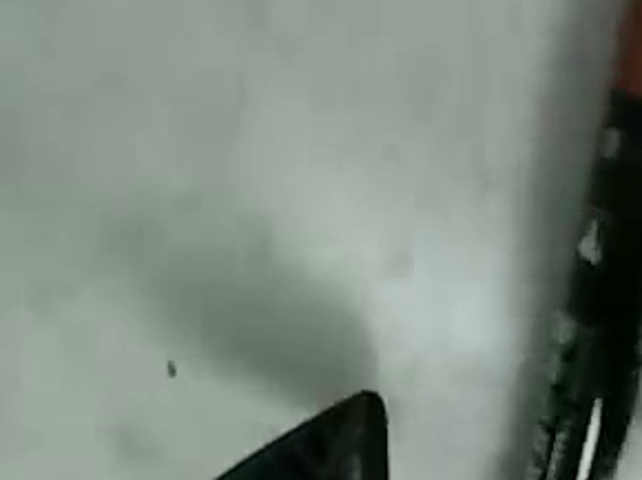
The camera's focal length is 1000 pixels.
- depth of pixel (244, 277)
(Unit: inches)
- Depth: 4.7 in.
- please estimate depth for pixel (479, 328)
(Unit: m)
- 0.119 m or so.
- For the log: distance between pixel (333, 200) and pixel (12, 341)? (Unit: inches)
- I'd say 1.8 in.
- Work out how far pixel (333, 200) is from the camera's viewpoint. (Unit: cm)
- 11.5 cm, roughly.
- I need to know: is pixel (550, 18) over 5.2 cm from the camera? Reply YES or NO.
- YES
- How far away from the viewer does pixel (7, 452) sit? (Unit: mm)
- About 135 mm from the camera.
